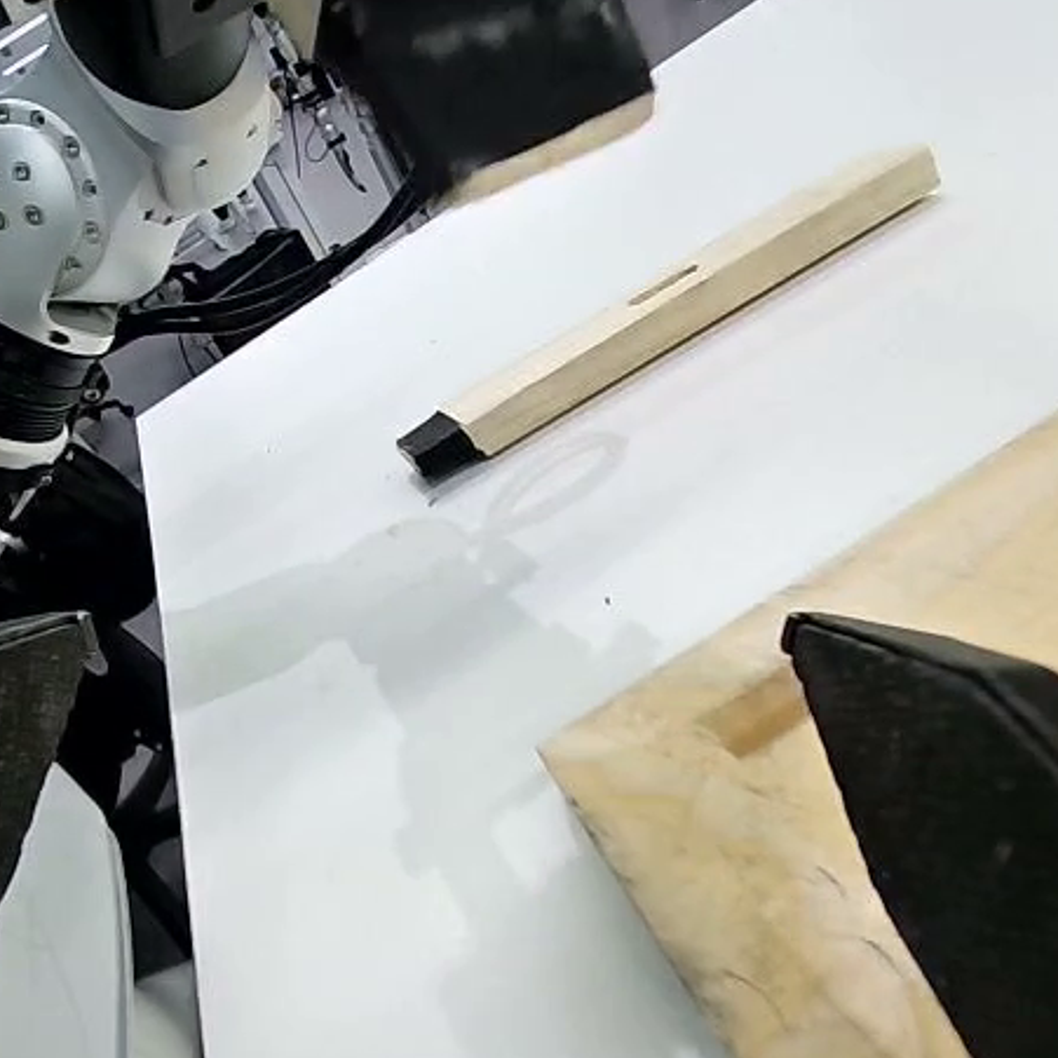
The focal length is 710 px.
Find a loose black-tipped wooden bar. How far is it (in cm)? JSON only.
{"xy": [665, 301], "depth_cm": 28.7}
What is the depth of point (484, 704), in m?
0.215
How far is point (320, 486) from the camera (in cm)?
37.6
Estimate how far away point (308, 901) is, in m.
0.195
